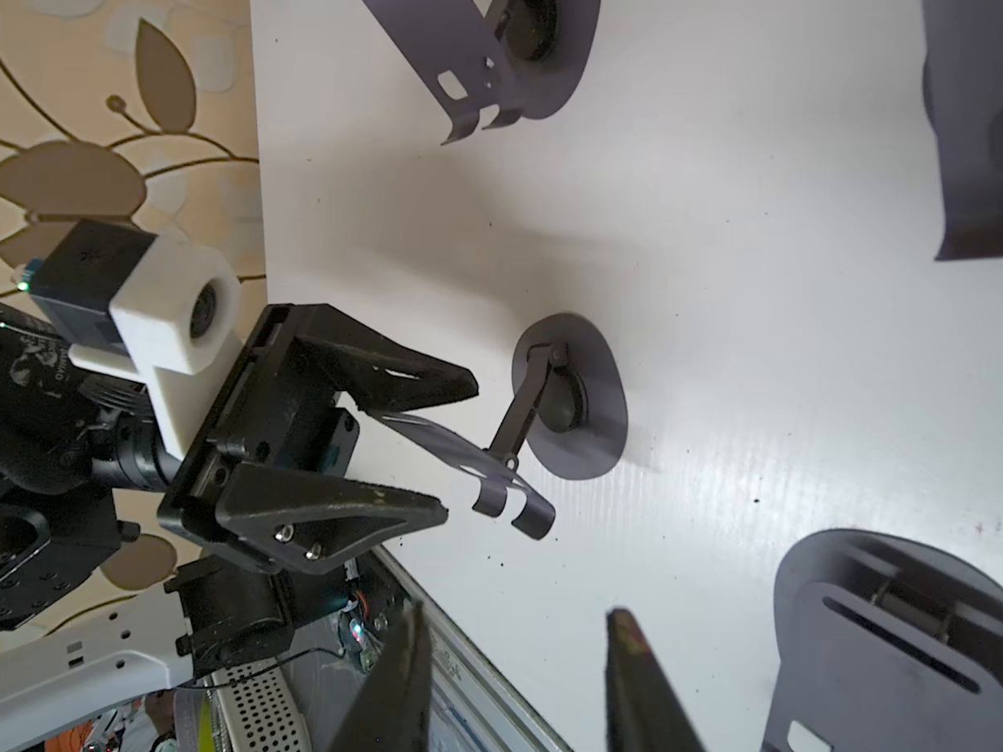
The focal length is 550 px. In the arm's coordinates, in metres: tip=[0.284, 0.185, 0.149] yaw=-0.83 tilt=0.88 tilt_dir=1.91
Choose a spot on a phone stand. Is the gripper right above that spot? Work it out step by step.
Phone stand: at (570, 407)
Spot straight below the gripper: (832, 448)
Gap right in the image ≈ -0.119 m
Gap up in the image ≈ -0.012 m (as if seen from straight overhead; perspective puts the point's pixel above the landing spot)
Image right, in the arm's axes = (cos(yaw), sin(yaw)) = (cos(-0.83), sin(-0.83)) = (0.675, -0.738)
Image up, in the arm's axes = (-sin(yaw), cos(yaw)) = (0.738, 0.675)
Move = gap right · image right + gap up · image up = -0.119 · (0.675, -0.738) + (-0.012) · (0.738, 0.675) = (-0.089, 0.080) m
Target = tip + move = (0.284, 0.185) + (-0.089, 0.080) = (0.195, 0.265) m
Length of the move = √((-0.089)² + 0.080²) = 0.120 m
Lined up (within 0.02 m)? 0.120 ≥ 0.02, so no
